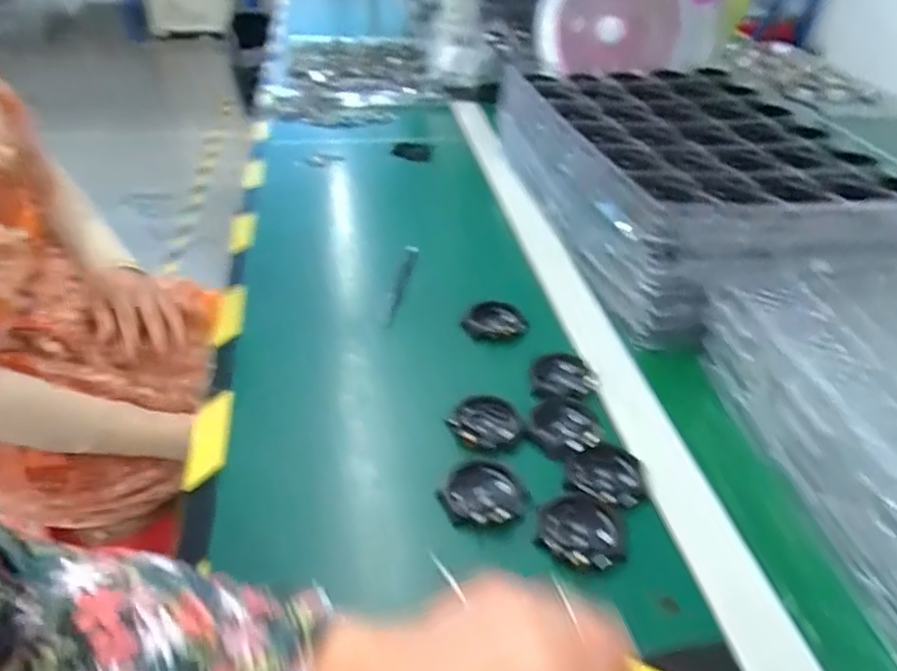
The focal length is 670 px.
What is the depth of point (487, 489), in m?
0.425
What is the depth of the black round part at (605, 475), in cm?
44.9
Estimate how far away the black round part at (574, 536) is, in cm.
41.1
